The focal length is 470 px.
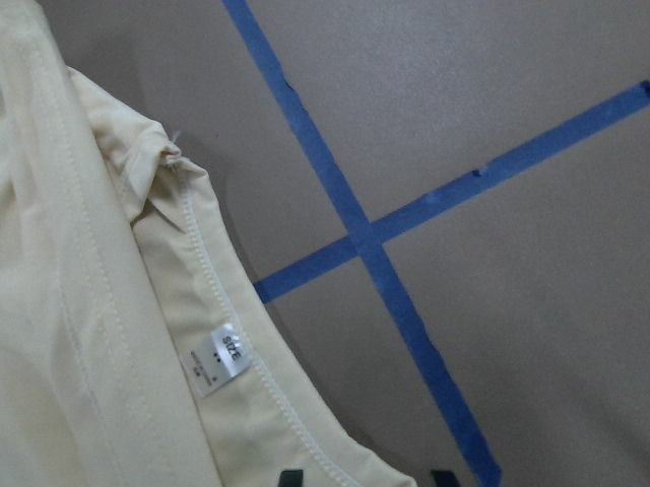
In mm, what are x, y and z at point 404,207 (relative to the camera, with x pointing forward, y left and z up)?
(193, -32, 14)

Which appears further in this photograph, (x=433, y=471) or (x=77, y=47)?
(x=77, y=47)

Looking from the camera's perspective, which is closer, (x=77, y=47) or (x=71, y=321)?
(x=71, y=321)

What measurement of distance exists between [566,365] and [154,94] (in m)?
0.213

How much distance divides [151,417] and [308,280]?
3.13 inches

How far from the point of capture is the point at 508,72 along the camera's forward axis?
0.199 metres

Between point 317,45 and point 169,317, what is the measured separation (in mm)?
140

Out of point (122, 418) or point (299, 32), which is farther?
point (299, 32)

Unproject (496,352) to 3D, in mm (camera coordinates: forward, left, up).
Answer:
(170, -62, -40)

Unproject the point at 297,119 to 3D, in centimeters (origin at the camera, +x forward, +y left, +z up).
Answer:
(21.2, 1.3, 5.5)

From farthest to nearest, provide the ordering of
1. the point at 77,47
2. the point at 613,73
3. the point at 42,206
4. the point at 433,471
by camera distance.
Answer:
the point at 77,47, the point at 42,206, the point at 613,73, the point at 433,471

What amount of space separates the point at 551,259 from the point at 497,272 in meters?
0.021

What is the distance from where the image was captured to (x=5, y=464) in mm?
193

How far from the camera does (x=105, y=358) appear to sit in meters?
0.186

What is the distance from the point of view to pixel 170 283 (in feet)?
0.672

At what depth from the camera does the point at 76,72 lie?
0.763 feet

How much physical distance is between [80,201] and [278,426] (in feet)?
0.417

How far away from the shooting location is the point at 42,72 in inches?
8.48

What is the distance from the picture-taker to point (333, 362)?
0.598 ft

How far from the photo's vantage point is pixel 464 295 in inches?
7.00

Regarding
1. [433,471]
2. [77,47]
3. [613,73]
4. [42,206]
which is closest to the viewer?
[433,471]

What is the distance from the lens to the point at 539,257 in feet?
0.581

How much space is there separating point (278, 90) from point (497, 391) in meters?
0.156
